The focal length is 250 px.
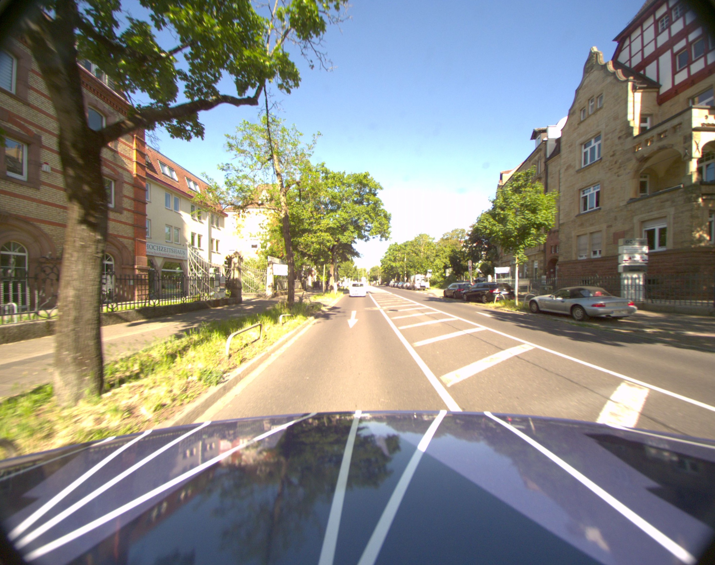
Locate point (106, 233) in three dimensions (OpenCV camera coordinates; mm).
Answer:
(-12859, -2609, 12770)

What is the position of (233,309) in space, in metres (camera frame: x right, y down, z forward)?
(-6.09, 1.19, 12.16)

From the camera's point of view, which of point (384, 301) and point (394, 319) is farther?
point (384, 301)

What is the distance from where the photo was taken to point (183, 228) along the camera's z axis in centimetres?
2520

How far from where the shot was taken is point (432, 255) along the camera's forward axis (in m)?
65.1

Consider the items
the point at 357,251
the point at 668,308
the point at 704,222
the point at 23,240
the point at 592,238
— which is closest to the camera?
the point at 23,240

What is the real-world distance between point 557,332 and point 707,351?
3.22 meters

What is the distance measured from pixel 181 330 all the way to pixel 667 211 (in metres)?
23.9

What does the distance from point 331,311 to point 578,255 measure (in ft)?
65.6

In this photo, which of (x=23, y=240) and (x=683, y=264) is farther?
(x=683, y=264)

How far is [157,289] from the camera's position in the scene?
8.79 metres

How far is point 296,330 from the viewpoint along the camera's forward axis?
8136 millimetres

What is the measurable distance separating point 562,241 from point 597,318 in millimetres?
15896

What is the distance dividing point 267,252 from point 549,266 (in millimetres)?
37680

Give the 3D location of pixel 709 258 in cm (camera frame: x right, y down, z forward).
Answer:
(1802, -137, 1291)

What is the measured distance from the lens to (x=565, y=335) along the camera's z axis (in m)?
8.75

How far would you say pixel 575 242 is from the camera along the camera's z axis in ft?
65.6

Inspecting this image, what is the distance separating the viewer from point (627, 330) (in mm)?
8994

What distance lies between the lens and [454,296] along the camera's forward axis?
22759mm

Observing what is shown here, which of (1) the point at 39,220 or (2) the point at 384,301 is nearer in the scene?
(1) the point at 39,220

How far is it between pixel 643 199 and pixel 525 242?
1044cm

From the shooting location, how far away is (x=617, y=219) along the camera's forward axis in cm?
1667

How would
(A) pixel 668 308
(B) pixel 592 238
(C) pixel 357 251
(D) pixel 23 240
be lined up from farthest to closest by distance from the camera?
1. (C) pixel 357 251
2. (B) pixel 592 238
3. (A) pixel 668 308
4. (D) pixel 23 240
